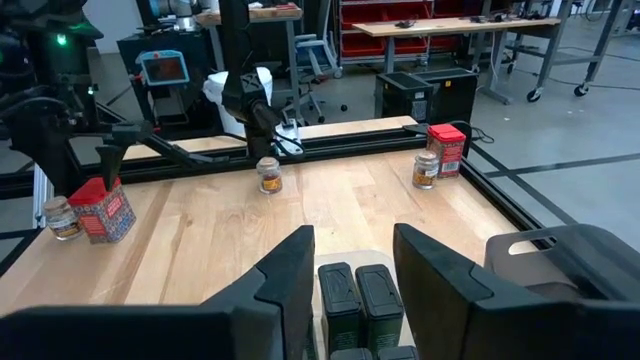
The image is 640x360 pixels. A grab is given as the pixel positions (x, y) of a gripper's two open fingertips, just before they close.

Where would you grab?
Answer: [[411, 167], [439, 175]]

